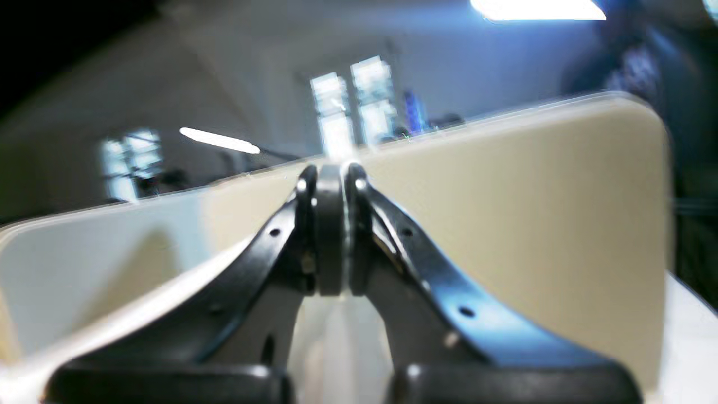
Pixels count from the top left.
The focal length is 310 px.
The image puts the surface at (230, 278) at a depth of 7 cm.
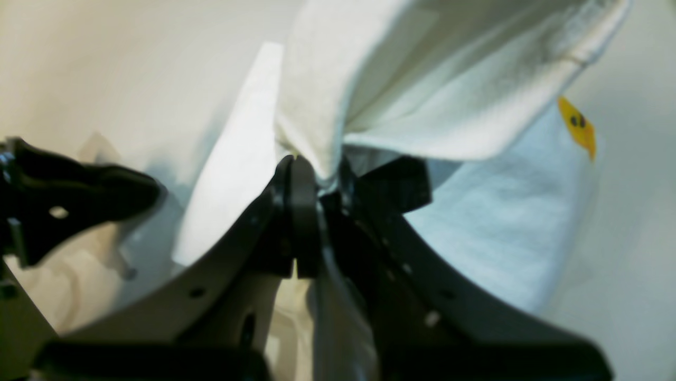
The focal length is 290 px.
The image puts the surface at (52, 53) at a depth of 33 cm.
